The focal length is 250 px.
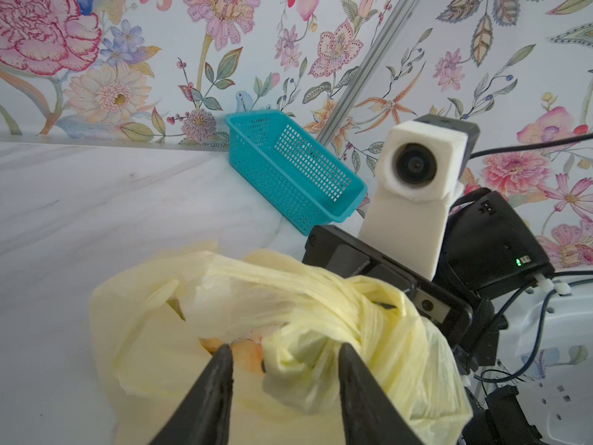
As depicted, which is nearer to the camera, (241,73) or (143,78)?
(143,78)

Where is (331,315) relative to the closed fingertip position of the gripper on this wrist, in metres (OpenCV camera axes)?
(0.017, -0.015, 0.002)

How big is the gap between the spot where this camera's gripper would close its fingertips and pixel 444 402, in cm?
6.7

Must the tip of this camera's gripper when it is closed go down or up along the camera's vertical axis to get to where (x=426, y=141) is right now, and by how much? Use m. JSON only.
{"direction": "up", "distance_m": 0.082}

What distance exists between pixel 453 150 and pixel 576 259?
711 mm

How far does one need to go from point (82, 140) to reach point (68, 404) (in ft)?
1.392

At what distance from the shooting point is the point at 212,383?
7.4cm

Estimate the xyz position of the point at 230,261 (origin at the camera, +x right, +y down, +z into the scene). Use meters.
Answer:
(-0.027, 0.015, 0.103)

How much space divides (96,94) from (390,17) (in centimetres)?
77.0

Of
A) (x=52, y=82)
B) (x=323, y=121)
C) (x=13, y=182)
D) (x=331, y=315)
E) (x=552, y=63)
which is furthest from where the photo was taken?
(x=323, y=121)

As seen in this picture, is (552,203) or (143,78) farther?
(552,203)

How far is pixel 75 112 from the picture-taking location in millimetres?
432

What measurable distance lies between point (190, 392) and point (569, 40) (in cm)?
83.7

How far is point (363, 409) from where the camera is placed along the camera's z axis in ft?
0.222

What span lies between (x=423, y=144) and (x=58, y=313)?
0.395m

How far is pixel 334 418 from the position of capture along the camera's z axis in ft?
0.322

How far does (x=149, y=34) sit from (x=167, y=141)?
0.681 feet

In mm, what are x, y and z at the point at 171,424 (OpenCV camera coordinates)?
(-31, 46, 61)

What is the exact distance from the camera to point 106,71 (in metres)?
0.424

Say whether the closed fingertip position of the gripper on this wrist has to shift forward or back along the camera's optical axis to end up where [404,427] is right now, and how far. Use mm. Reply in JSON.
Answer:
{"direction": "back", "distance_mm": 35}

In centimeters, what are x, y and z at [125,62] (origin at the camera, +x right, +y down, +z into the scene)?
(-30.8, -27.0, 43.1)

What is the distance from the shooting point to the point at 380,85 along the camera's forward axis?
784 mm

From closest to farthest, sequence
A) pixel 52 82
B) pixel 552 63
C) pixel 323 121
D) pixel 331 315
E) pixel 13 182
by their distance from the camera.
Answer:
pixel 331 315 < pixel 13 182 < pixel 52 82 < pixel 552 63 < pixel 323 121

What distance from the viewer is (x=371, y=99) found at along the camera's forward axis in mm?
810

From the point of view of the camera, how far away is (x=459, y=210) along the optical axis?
7.86 inches

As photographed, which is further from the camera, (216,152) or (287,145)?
(287,145)

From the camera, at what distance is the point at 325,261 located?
16.1 cm
